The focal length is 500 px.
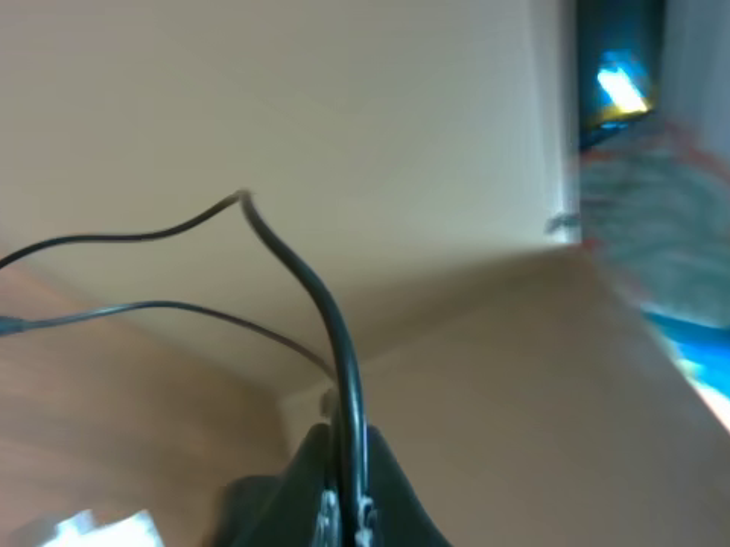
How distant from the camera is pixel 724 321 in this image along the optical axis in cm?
232.0

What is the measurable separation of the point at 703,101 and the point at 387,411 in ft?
8.104

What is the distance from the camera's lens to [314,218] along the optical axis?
2.446ft

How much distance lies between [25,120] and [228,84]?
21.6 cm

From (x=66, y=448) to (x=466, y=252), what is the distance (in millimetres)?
699

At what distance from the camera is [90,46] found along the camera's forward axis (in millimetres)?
470

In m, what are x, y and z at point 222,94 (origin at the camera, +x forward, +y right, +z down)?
(0.551, -0.161, -0.202)

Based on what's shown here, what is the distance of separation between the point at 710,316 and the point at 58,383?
266.4 cm

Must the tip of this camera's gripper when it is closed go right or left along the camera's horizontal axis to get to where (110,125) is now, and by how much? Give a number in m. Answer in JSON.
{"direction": "left", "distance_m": 0.279}

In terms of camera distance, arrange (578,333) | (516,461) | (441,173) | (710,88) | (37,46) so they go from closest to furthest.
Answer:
1. (37,46)
2. (441,173)
3. (516,461)
4. (578,333)
5. (710,88)

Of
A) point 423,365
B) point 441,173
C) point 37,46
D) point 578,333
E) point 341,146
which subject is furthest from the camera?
point 423,365

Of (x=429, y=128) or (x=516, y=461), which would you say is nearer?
(x=429, y=128)

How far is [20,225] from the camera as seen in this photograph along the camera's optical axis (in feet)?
1.963

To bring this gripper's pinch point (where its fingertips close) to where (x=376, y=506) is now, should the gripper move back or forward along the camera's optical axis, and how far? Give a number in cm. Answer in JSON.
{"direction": "back", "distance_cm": 3.2}

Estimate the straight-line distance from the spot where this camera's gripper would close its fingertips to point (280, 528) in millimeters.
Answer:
38

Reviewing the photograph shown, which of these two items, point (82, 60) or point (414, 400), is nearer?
point (82, 60)

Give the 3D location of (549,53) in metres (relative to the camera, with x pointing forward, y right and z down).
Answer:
(0.646, 0.240, -0.286)

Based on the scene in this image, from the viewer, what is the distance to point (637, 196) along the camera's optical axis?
273.6 cm

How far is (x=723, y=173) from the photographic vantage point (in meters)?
2.605

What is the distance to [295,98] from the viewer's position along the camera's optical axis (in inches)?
22.95

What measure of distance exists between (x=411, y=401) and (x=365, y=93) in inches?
25.84

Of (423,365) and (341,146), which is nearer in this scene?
(341,146)

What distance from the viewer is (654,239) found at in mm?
2609

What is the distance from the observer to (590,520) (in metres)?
0.828

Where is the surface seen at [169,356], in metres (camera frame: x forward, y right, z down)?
(0.857, -0.345, 0.146)

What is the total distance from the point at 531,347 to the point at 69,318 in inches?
32.05

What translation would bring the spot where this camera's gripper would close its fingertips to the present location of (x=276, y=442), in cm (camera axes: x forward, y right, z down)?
(96.3, -18.9, 33.2)
